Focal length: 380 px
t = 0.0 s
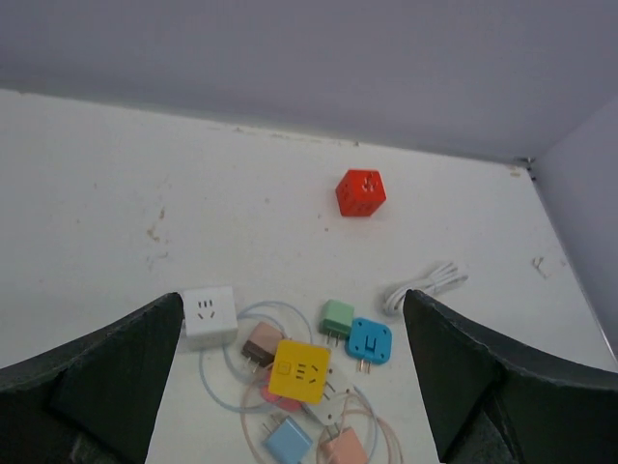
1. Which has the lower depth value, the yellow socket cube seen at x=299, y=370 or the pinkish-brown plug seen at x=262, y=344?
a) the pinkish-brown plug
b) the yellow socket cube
b
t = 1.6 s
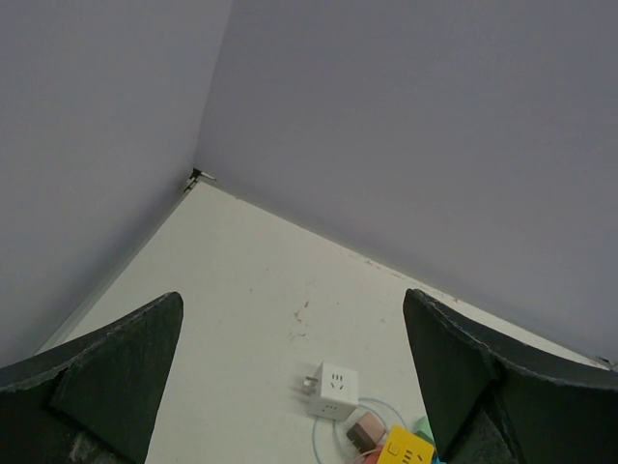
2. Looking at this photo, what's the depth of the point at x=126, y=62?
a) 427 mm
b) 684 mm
a
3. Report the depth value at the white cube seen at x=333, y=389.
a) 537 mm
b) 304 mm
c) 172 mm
a
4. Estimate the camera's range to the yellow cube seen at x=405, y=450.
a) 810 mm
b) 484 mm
b
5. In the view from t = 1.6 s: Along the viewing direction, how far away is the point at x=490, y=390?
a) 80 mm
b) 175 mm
a
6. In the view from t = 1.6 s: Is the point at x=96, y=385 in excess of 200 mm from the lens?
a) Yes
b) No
b
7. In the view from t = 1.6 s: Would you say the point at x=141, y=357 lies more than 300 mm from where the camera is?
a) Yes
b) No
b
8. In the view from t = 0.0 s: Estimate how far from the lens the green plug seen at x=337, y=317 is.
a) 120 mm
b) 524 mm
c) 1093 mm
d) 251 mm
b
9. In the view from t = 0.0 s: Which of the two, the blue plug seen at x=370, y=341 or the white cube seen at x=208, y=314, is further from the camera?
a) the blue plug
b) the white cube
a
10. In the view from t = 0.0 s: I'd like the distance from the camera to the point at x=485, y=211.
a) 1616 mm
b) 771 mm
b
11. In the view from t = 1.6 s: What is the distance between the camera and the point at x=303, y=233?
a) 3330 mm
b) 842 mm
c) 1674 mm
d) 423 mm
b
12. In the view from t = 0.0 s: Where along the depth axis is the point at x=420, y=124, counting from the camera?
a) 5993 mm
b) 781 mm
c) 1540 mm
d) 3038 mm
b
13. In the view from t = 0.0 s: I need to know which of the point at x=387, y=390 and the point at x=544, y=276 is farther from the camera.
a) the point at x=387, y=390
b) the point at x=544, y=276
b
